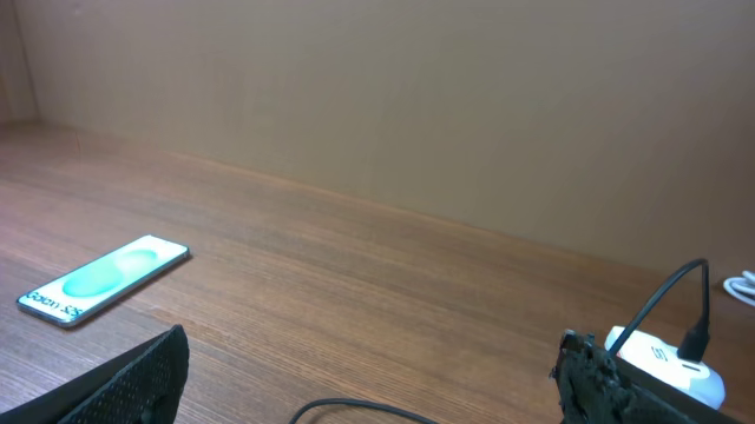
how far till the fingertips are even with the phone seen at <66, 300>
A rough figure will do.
0.21m

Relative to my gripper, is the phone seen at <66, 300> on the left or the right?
left

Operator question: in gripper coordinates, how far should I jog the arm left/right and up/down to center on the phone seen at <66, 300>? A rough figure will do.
left: 0.28m, down: 0.15m

